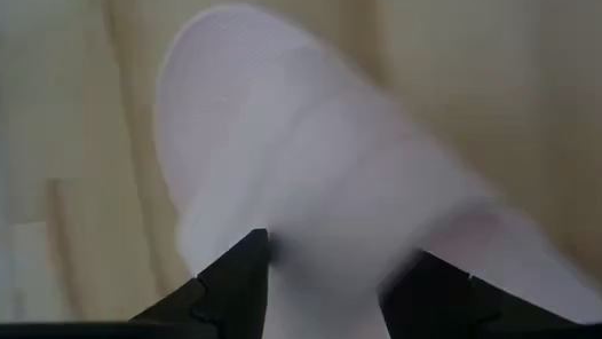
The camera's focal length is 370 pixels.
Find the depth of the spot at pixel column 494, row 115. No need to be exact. ~0.13 m
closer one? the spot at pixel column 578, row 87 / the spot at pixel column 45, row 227 the spot at pixel column 578, row 87
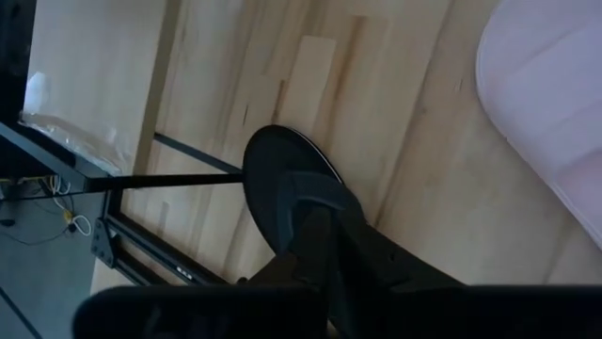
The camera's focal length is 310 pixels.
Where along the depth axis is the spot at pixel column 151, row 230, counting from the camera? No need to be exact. ~0.45 m
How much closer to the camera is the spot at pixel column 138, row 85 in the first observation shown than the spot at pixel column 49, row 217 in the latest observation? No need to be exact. 2.09 m
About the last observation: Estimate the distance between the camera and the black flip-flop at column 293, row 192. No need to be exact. ~0.27 m
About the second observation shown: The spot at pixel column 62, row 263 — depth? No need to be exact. ~2.22 m
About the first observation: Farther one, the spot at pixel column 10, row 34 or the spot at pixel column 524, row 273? the spot at pixel column 10, row 34
